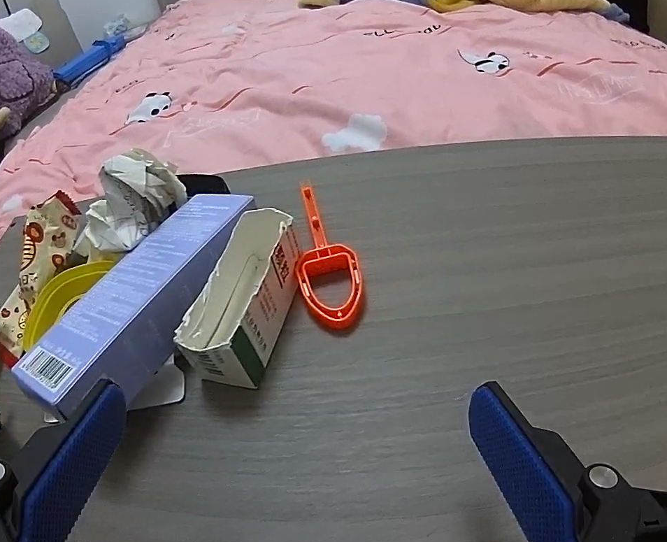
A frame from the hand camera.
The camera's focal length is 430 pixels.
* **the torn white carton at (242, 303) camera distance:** 18cm
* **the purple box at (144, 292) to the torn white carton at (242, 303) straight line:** 5cm
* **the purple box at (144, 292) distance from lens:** 18cm
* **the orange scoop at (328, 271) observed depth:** 22cm
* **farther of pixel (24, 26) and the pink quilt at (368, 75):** pixel (24, 26)
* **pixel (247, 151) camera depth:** 49cm
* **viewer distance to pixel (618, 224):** 22cm
